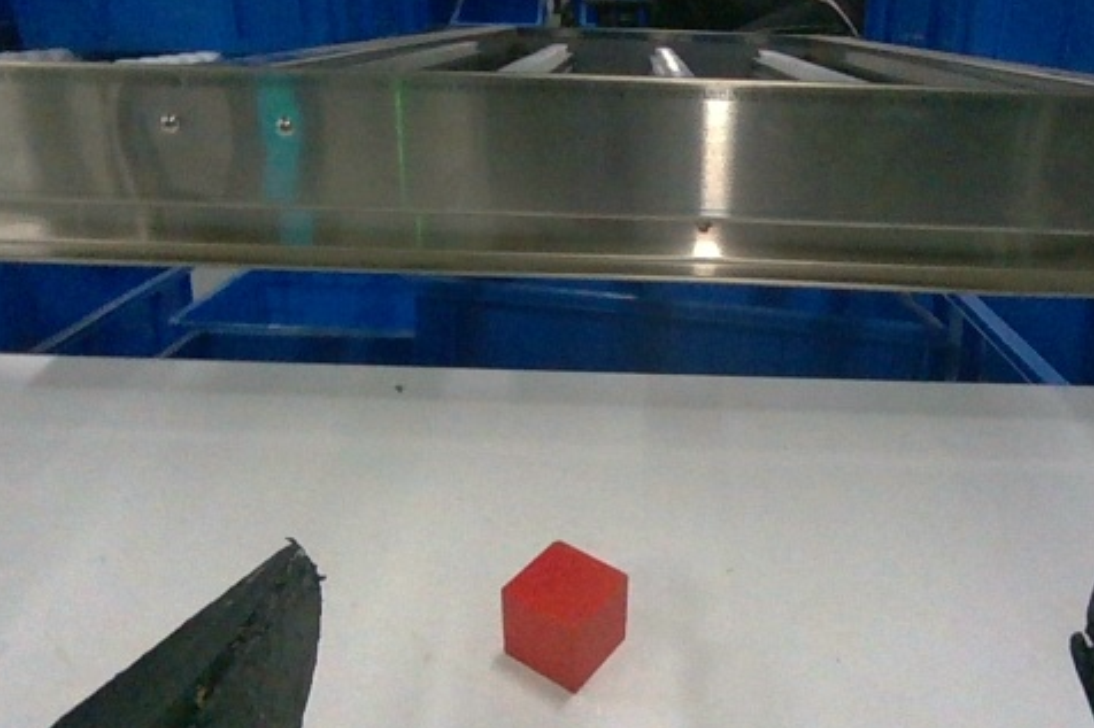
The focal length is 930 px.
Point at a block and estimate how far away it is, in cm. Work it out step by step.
Pixel: (564, 614)
Edge pixels: (531, 667), (596, 558)
Size in pixels = sqrt((596 - 531)^2 + (667 - 558)^2) = 127 px
True size: about 4.7 cm
Distance = focal length * true size / size in pixels = 930 * 4.7 / 127 = 34.4 cm
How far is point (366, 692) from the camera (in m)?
0.341
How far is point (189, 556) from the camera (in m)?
0.406
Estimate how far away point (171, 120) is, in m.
0.448
